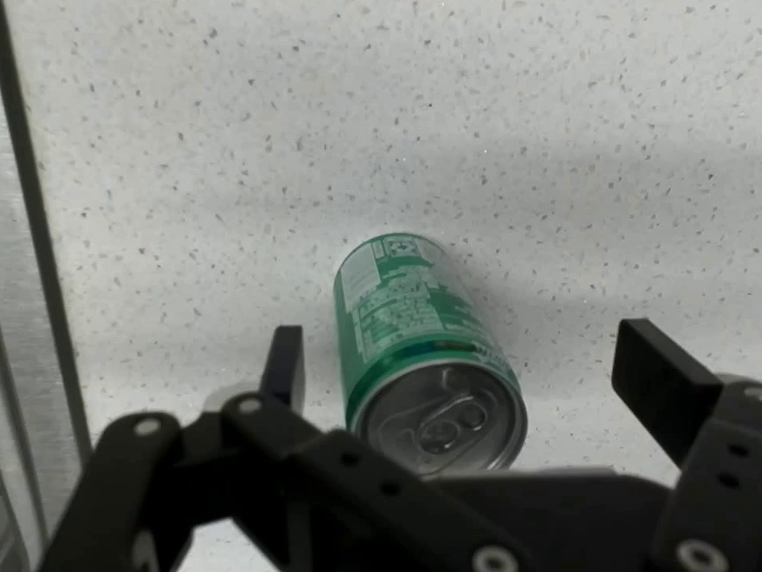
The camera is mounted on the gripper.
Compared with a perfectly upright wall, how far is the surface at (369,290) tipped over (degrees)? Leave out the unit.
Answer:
1
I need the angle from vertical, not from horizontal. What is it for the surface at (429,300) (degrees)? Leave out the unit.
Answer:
1
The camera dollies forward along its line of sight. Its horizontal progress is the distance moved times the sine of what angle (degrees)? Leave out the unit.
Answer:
27
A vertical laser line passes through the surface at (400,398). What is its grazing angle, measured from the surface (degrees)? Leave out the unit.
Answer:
89
